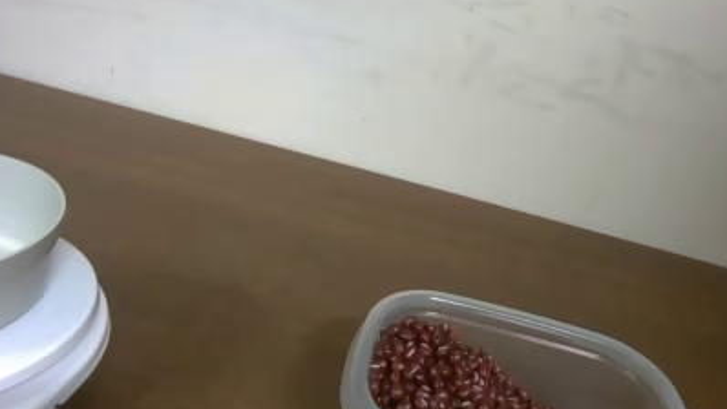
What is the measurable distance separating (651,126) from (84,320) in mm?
516

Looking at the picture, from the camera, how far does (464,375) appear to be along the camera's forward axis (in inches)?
10.88

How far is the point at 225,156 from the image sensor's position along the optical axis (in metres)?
0.59

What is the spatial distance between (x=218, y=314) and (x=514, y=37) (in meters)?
0.37

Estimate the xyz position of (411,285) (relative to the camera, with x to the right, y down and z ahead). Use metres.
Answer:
(0.038, 0.063, 0.455)

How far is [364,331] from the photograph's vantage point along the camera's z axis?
0.902ft

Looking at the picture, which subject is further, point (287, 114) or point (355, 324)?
point (287, 114)

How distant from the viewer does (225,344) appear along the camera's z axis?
35.9 cm

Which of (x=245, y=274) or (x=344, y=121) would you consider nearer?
(x=245, y=274)

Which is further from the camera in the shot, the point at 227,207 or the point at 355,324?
the point at 227,207

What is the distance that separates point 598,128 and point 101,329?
0.47 meters

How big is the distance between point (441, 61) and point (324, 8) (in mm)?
122

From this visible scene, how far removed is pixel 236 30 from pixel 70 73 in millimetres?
190

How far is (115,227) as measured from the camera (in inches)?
17.71

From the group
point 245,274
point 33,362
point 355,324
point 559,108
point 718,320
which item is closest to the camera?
point 33,362

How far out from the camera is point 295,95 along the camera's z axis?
620 mm

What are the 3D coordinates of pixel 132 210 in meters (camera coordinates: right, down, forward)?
(-0.175, 0.006, 0.473)

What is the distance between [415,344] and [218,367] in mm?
124

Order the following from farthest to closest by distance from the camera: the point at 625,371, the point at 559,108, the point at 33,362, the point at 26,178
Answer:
1. the point at 559,108
2. the point at 26,178
3. the point at 625,371
4. the point at 33,362

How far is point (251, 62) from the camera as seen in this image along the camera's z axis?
61.6 centimetres

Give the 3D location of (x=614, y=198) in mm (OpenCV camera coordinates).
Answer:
(264, -7, 602)

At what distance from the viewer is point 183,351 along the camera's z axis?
0.35 meters

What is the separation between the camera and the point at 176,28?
0.61m
